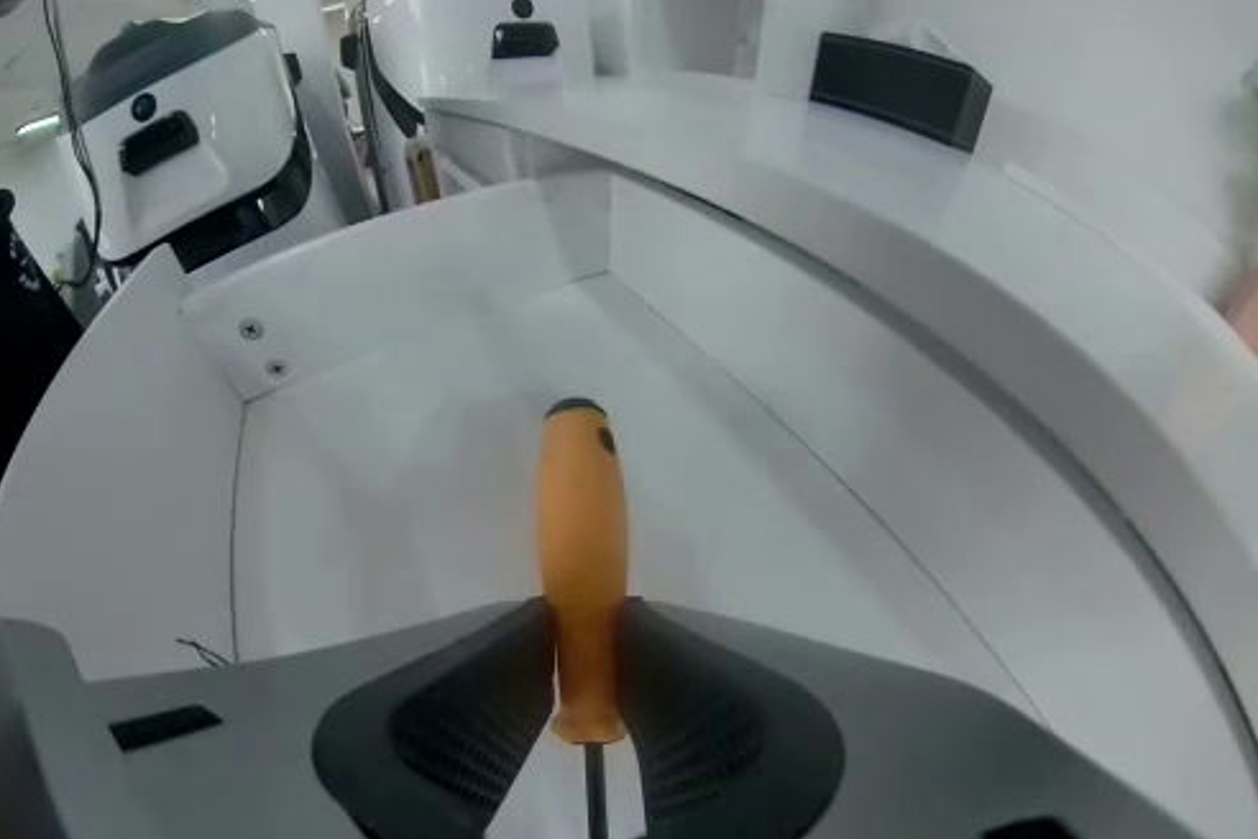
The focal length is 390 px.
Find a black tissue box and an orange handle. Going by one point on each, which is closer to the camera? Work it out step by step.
Black tissue box: pixel (906, 101), depth ≈ 31.1 cm
Orange handle: pixel (579, 489), depth ≈ 10.9 cm
Depths: 10.9 < 31.1
Closer to the camera: orange handle
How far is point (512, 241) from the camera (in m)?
0.25
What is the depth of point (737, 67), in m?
0.59
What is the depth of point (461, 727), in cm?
6.4
